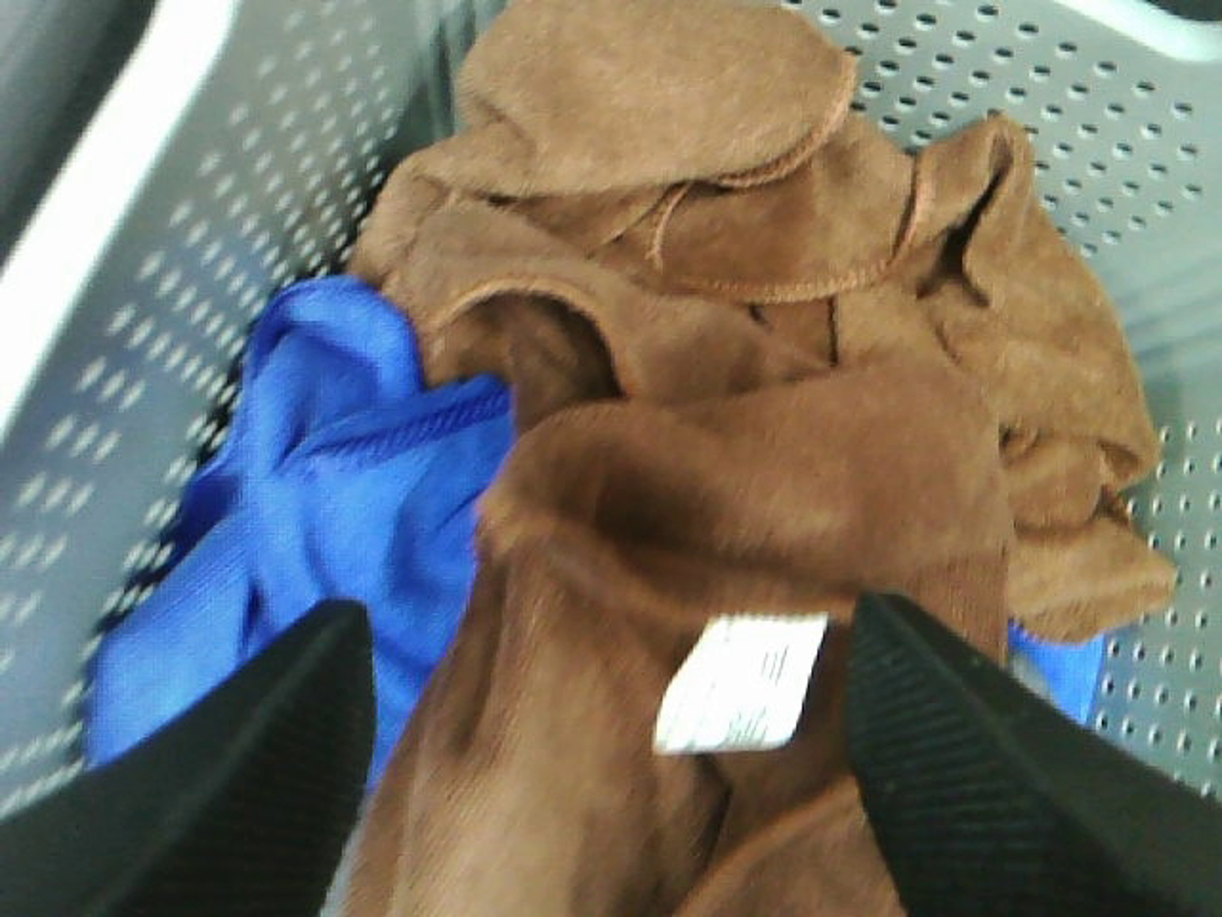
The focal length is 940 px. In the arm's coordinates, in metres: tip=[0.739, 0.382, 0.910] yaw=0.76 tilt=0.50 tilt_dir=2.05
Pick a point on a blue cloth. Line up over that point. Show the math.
Blue cloth: at (346, 478)
Spot straight below the gripper: (545, 614)
Offset right in the picture ≈ -0.042 m
Offset up in the picture ≈ 0.027 m
Picture right, in the arm's axes = (cos(yaw), sin(yaw)) = (cos(0.76), sin(0.76)) = (0.725, 0.689)
Picture up, in the arm's axes = (-sin(yaw), cos(yaw)) = (-0.689, 0.725)
Move = offset right · picture right + offset up · picture up = -0.042 · (0.725, 0.689) + 0.027 · (-0.689, 0.725) = (-0.049, -0.009) m
Goal = tip + move = (0.739, 0.382) + (-0.049, -0.009) = (0.690, 0.373) m
Distance to move = √((-0.049)² + (-0.009)²) = 0.050 m
Lined up already (within 0.02 m)? 0.050 ≥ 0.02, so no
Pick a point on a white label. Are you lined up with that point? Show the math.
White label: at (736, 696)
Spot straight below the gripper: (545, 614)
Offset right in the picture ≈ 0.035 m
Offset up in the picture ≈ -0.014 m
Picture right, in the arm's axes = (cos(yaw), sin(yaw)) = (cos(0.76), sin(0.76)) = (0.725, 0.689)
Picture up, in the arm's axes = (-sin(yaw), cos(yaw)) = (-0.689, 0.725)
Move = offset right · picture right + offset up · picture up = 0.035 · (0.725, 0.689) + (-0.014) · (-0.689, 0.725) = (0.035, 0.014) m
Goal = tip + move = (0.739, 0.382) + (0.035, 0.014) = (0.774, 0.396) m
Distance to move = √(0.035² + 0.014²) = 0.038 m
Lined up (within 0.02 m)? 0.038 ≥ 0.02, so no
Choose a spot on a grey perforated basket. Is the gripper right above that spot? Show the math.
Grey perforated basket: at (226, 170)
Spot straight below the gripper: (545, 614)
Offset right in the picture ≈ -0.061 m
Offset up in the picture ≈ 0.082 m
Picture right, in the arm's axes = (cos(yaw), sin(yaw)) = (cos(0.76), sin(0.76)) = (0.725, 0.689)
Picture up, in the arm's axes = (-sin(yaw), cos(yaw)) = (-0.689, 0.725)
Move = offset right · picture right + offset up · picture up = -0.061 · (0.725, 0.689) + 0.082 · (-0.689, 0.725) = (-0.101, 0.017) m
Goal = tip + move = (0.739, 0.382) + (-0.101, 0.017) = (0.638, 0.399) m
Distance to move = √((-0.101)² + 0.017²) = 0.102 m
Lined up (within 0.02 m)? 0.102 ≥ 0.02, so no
